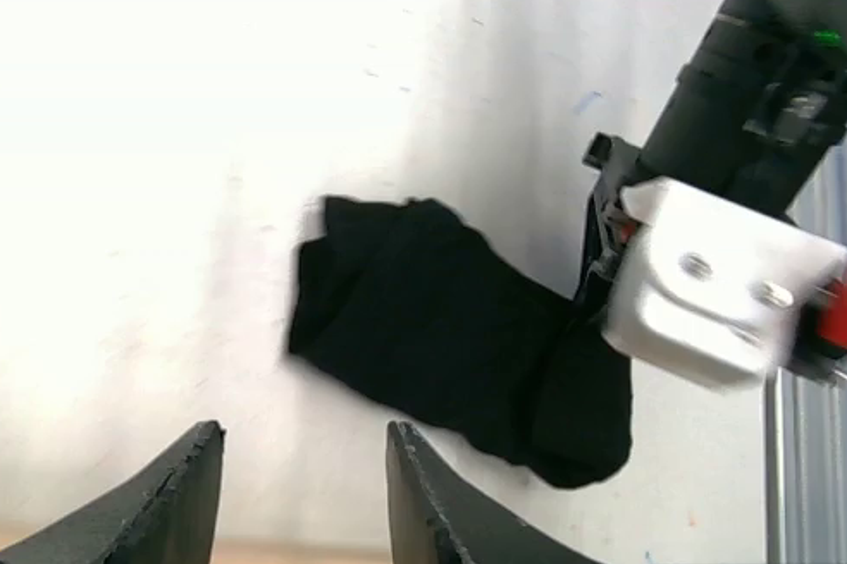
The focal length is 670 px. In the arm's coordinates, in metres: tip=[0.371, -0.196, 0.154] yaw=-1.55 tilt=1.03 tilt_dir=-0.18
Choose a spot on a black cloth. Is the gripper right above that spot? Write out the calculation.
Black cloth: at (414, 317)
Where the gripper would land: (210, 432)
Gap right in the image: about 0.091 m
Gap up in the image: about 0.053 m
Image right, in the arm's axes = (cos(yaw), sin(yaw)) = (cos(-1.55), sin(-1.55)) = (0.021, -1.000)
Image up, in the arm's axes = (-sin(yaw), cos(yaw)) = (1.000, 0.021)
Move = gap right * image right + gap up * image up = 0.091 * (0.021, -1.000) + 0.053 * (1.000, 0.021) = (0.055, -0.090) m
Target = tip + move = (0.371, -0.196) + (0.055, -0.090) = (0.426, -0.286) m
Distance to move = sqrt(0.055^2 + (-0.090)^2) = 0.105 m
Lined up (within 0.02 m)? 0.105 >= 0.02, so no
